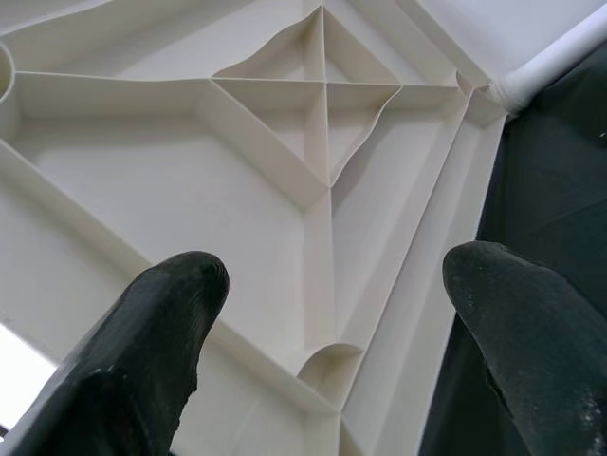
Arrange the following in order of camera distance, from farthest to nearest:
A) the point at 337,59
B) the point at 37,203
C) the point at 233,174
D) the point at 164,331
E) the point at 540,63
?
the point at 540,63 > the point at 337,59 > the point at 233,174 > the point at 37,203 > the point at 164,331

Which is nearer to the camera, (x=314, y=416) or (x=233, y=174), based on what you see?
(x=314, y=416)

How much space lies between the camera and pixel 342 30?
310mm

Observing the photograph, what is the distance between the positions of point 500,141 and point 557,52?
11.1 cm

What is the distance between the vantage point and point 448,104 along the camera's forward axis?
0.423 metres

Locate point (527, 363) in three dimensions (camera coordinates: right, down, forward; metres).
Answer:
(0.039, 0.025, 0.067)

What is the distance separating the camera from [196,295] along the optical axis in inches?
3.21

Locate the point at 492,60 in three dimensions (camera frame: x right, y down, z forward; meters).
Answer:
(0.221, -0.189, 0.450)

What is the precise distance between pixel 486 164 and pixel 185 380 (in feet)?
1.314

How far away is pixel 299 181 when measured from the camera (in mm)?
219

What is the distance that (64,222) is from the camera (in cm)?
13.5

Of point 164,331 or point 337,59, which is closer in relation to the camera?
point 164,331

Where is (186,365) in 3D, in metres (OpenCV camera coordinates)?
(-0.023, 0.028, 0.075)

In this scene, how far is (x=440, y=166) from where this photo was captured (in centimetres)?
34.0

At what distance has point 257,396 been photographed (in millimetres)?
145

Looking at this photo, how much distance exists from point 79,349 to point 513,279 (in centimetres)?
7.9

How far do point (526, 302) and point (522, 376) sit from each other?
13 mm

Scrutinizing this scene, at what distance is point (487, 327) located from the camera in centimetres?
8.1

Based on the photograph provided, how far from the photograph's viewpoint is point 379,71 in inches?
12.75

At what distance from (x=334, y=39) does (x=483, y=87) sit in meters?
0.244

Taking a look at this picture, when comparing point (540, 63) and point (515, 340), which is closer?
point (515, 340)

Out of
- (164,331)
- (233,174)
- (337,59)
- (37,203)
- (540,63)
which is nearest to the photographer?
(164,331)

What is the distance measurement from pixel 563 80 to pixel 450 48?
131 millimetres
